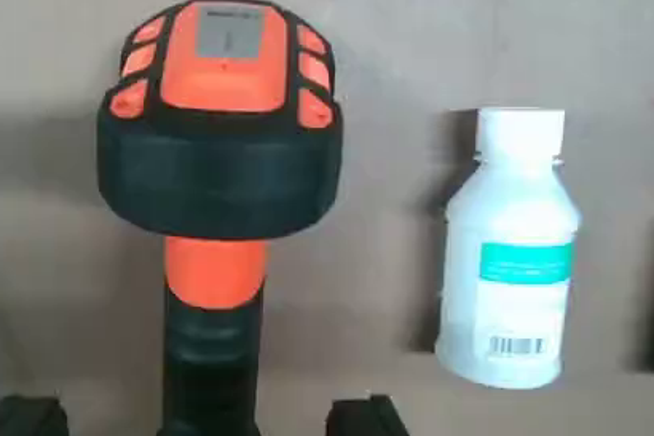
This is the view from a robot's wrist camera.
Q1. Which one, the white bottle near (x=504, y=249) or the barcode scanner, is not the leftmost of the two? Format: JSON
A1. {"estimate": "the white bottle"}

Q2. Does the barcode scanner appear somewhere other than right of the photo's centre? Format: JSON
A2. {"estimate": "yes"}

